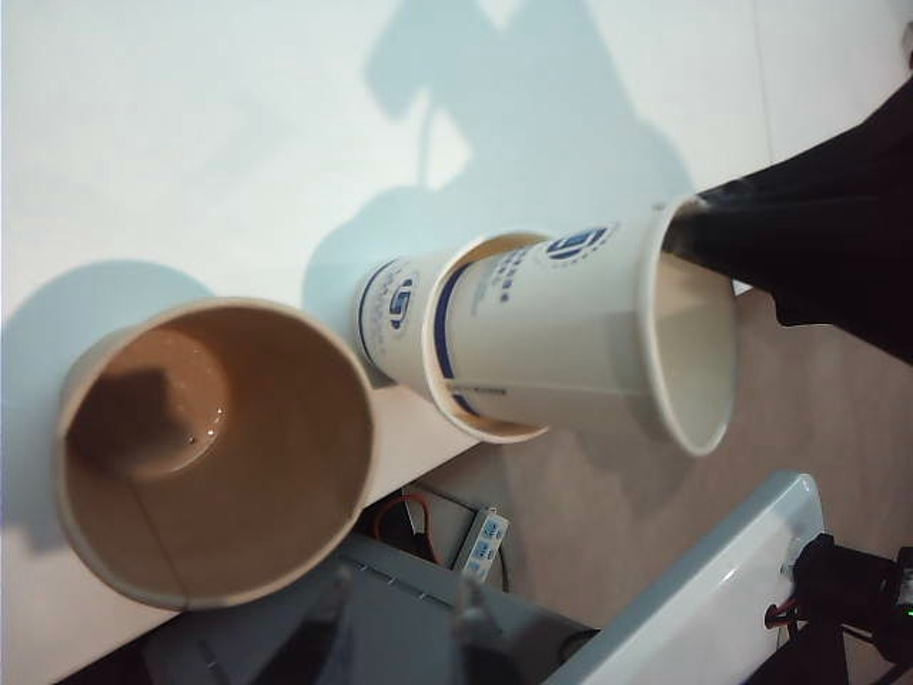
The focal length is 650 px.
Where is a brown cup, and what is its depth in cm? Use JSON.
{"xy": [214, 455], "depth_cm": 23.9}
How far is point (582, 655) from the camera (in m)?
0.436
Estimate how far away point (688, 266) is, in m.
0.192
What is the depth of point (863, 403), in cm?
251.5
